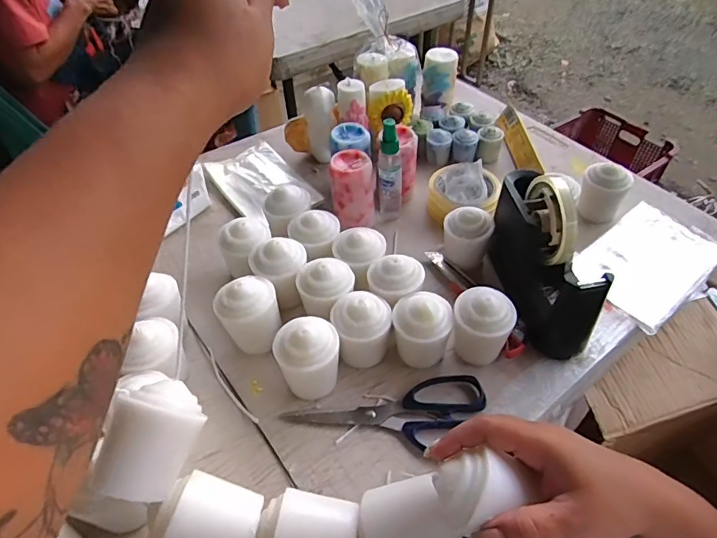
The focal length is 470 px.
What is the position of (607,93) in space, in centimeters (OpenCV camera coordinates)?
(131.3, -92.6, 235.0)

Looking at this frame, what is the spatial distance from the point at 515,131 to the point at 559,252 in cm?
33.2

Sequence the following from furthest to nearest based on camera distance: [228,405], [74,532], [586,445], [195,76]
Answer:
[228,405]
[74,532]
[586,445]
[195,76]

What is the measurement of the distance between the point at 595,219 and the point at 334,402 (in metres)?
0.408

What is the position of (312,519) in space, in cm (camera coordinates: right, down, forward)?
(-3.1, 17.5, 33.0)

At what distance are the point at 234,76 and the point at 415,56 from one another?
0.543 metres

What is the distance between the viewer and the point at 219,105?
23.2 cm

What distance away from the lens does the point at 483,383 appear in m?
0.438

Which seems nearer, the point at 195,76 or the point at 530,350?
the point at 195,76

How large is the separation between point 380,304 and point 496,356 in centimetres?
13.1

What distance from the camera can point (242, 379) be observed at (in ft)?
1.534

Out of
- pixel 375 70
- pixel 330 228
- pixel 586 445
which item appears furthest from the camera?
pixel 375 70

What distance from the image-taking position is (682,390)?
546mm

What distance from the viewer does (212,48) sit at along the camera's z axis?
0.725 feet

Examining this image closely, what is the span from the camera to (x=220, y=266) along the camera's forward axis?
56.7 cm

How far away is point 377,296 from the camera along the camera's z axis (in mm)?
448

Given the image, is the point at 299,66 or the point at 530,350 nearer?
the point at 530,350

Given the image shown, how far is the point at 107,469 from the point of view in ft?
0.998

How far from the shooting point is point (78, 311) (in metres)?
0.173

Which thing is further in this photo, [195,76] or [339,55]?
[339,55]

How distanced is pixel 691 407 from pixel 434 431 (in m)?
0.364

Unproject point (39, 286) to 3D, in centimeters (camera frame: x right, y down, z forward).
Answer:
(-10.4, 0.6, 16.2)

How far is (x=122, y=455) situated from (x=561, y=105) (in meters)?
2.557
